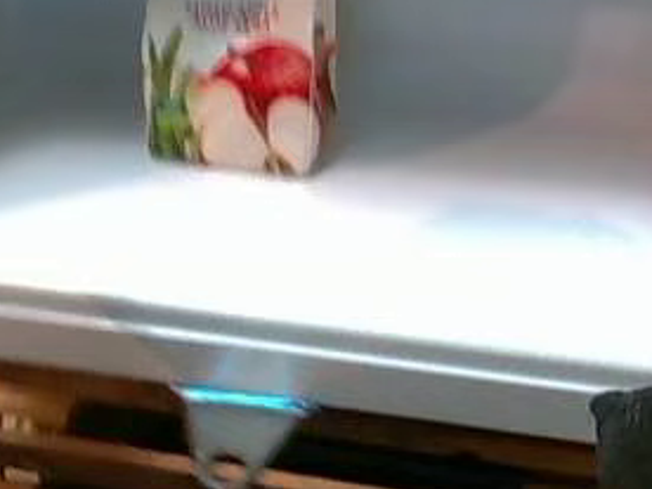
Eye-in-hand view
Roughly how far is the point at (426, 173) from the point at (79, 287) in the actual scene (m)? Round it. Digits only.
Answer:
0.14
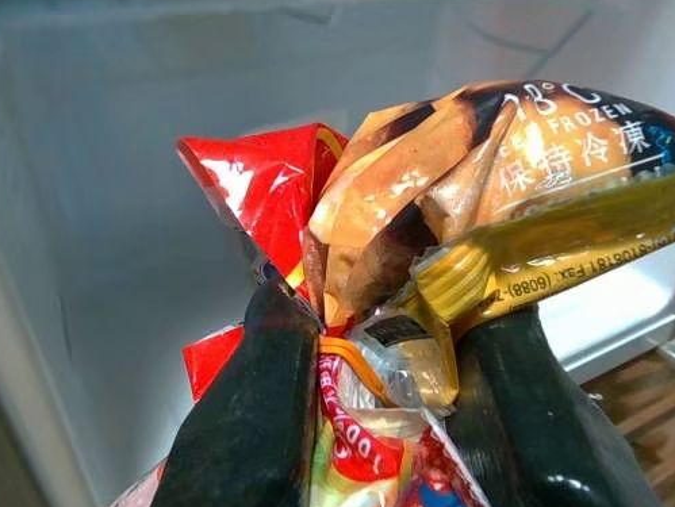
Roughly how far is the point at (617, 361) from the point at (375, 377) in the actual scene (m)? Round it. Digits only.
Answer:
0.30
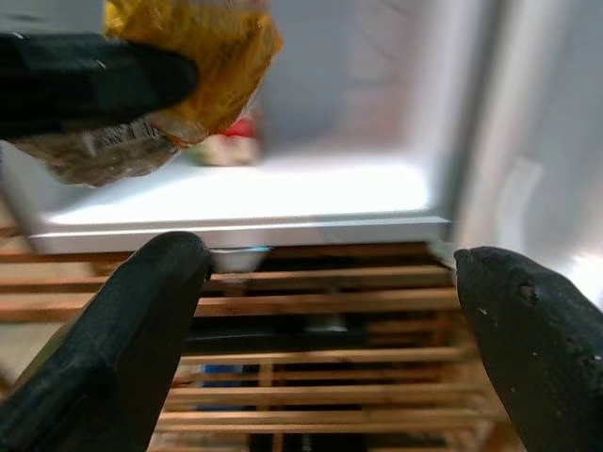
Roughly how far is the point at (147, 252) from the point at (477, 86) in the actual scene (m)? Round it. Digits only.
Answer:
0.30
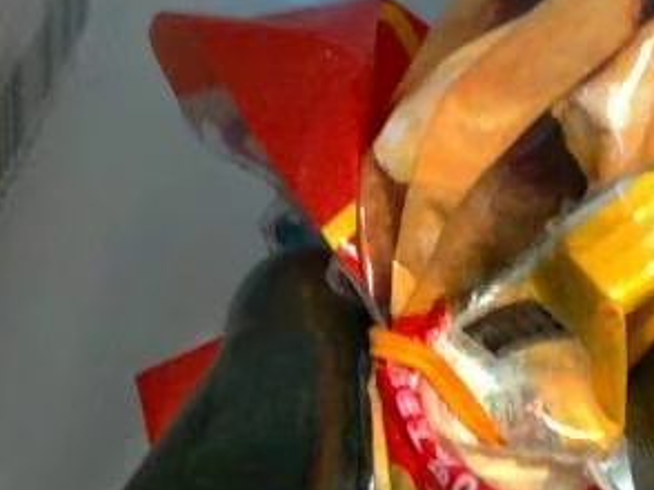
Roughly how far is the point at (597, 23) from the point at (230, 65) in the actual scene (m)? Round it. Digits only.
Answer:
0.03
